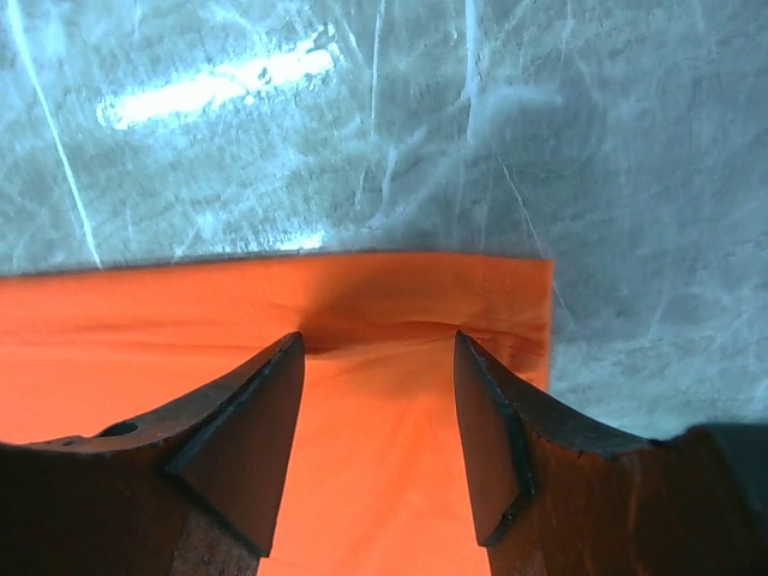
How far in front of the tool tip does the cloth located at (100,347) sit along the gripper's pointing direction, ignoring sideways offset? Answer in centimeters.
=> 1.2 centimeters.
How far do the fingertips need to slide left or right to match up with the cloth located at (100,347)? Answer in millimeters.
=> Left 104 millimeters.
